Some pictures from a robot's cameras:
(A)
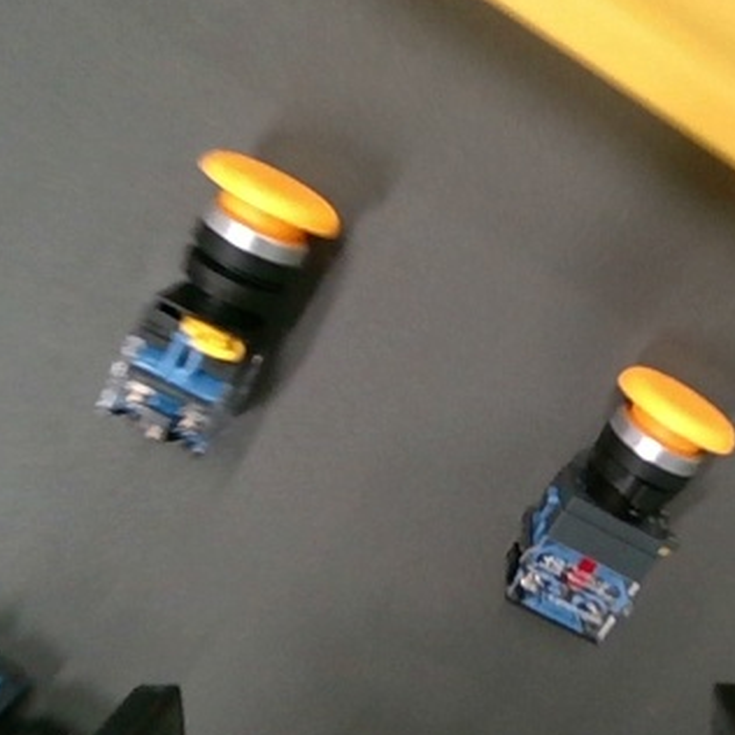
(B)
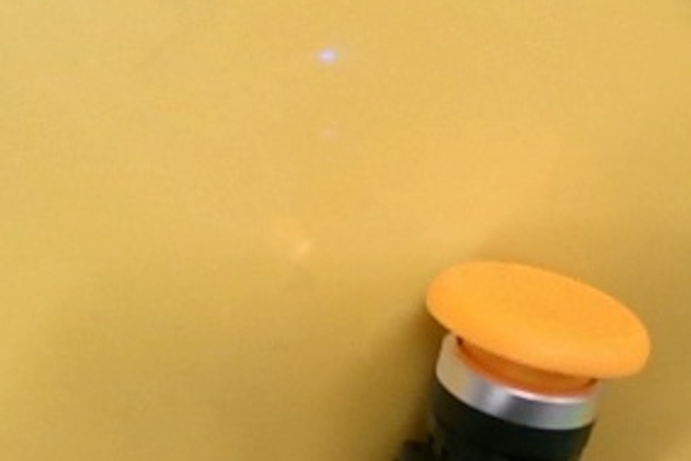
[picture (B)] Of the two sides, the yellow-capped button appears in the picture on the right.
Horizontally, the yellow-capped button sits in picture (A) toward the right.
